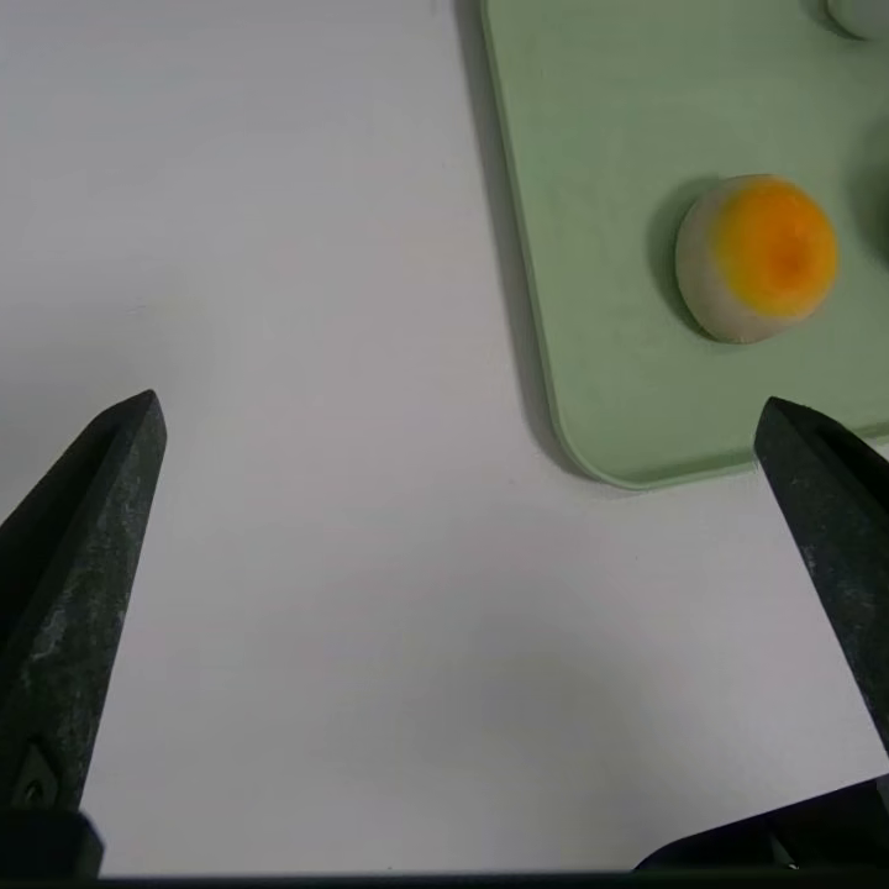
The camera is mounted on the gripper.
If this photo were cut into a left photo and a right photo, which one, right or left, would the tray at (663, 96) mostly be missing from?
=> left
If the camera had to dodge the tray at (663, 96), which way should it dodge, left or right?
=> left
